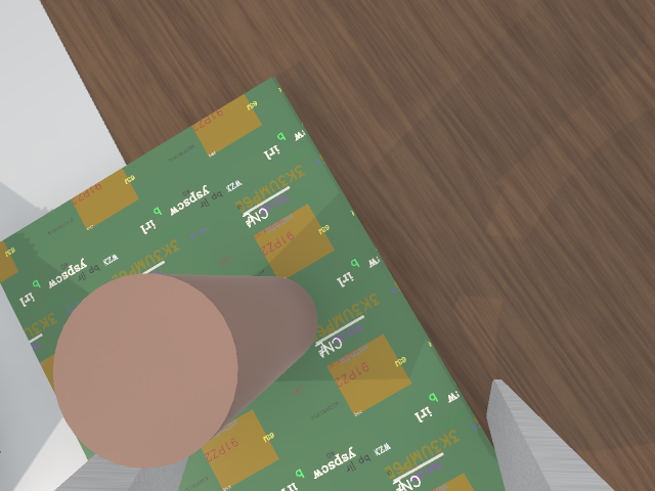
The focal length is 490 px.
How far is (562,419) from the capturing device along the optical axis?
0.163 meters

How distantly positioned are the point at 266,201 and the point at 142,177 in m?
0.045

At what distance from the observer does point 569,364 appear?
0.537ft

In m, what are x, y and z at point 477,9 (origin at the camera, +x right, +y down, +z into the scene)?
(0.054, -0.085, 0.176)

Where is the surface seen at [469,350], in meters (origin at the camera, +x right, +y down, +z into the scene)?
(0.049, 0.036, 0.168)

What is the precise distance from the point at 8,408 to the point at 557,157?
21.8cm

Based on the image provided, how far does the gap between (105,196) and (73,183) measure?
0.022m

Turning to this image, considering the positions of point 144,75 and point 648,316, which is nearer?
point 648,316

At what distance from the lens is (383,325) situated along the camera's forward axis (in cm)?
16.2

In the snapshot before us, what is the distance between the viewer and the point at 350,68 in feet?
0.590

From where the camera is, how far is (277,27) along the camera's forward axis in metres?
0.184

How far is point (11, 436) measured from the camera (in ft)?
0.606

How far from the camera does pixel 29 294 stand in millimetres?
177

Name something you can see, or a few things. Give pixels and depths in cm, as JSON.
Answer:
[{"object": "book", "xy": [296, 230], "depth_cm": 16.8}, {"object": "cylinder", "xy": [174, 359], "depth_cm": 7.8}]

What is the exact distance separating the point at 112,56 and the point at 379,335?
0.145m

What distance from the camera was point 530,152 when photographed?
0.558ft
